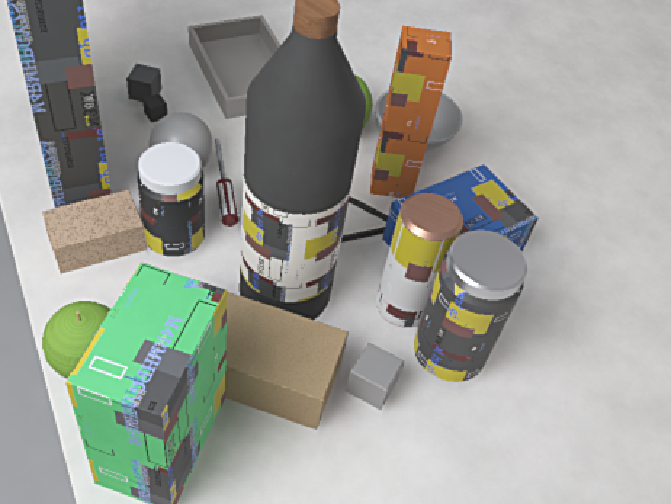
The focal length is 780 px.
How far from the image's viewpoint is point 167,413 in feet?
1.591

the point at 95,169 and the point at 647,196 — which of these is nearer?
the point at 95,169

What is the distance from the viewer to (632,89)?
101.4 cm

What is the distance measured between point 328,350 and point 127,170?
325 millimetres

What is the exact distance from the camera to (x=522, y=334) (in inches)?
29.23

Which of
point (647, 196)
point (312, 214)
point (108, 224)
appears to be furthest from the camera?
point (647, 196)

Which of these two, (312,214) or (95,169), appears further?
(95,169)

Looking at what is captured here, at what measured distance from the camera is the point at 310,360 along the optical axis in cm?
63.5

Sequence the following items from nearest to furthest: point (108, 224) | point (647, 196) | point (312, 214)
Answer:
point (312, 214)
point (108, 224)
point (647, 196)

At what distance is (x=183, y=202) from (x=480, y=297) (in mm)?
275

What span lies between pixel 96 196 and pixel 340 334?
0.948 ft

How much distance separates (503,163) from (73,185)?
0.473m

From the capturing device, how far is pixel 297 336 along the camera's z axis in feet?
2.128

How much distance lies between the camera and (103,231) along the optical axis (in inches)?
28.07

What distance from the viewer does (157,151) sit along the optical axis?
69.5cm

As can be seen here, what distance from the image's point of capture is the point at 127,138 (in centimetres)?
84.8

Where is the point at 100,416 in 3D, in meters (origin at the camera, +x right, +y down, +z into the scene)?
(-0.153, 0.107, 0.502)

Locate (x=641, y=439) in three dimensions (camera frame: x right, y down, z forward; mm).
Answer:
(266, 163, 686)

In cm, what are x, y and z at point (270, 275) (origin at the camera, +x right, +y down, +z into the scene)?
(-5.5, 2.0, 66.0)

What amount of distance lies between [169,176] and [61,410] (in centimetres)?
21.7

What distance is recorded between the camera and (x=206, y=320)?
52.2 cm

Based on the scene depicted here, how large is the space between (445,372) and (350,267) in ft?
0.486
